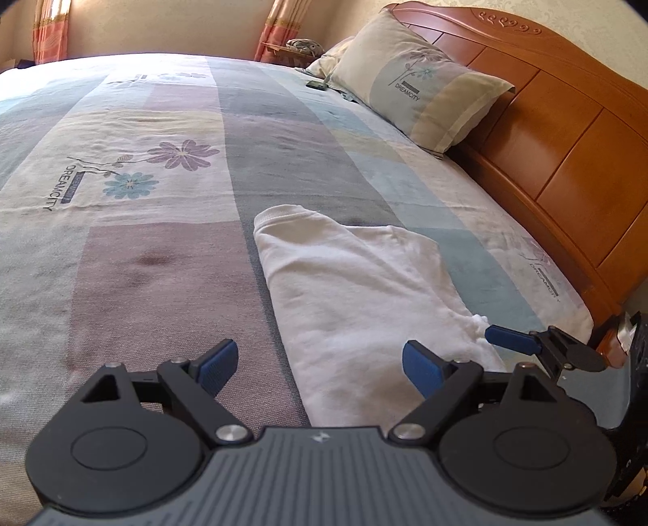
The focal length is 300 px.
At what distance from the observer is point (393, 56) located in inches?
31.60

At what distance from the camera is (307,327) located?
22.7cm

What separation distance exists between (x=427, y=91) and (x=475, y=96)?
14.6 centimetres

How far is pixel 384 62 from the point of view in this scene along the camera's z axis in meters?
0.822

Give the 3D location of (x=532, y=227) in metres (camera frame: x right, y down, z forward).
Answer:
(0.575, -0.128, 0.670)

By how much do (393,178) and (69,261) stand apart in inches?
21.40

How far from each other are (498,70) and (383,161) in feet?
2.197

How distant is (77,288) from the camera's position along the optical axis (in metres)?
0.197

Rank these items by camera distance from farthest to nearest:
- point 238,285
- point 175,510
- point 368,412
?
point 238,285 → point 368,412 → point 175,510

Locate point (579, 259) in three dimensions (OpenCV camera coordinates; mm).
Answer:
(641, -35, 544)

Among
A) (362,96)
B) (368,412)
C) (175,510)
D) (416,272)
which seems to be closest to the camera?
(175,510)

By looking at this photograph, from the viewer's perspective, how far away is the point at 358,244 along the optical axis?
312mm

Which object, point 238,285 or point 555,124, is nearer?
point 238,285

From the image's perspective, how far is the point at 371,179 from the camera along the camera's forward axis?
51.7cm

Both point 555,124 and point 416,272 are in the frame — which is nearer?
point 416,272

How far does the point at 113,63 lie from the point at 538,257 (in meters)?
1.506

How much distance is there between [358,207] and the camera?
1.397 feet

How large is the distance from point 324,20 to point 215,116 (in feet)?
7.226

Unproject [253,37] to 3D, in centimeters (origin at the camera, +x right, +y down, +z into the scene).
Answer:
(-52.9, -184.8, 178.3)

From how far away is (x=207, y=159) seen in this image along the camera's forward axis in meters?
0.399

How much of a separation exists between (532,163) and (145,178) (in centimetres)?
90.9

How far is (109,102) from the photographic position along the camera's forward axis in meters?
0.450

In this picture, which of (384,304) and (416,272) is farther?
(416,272)
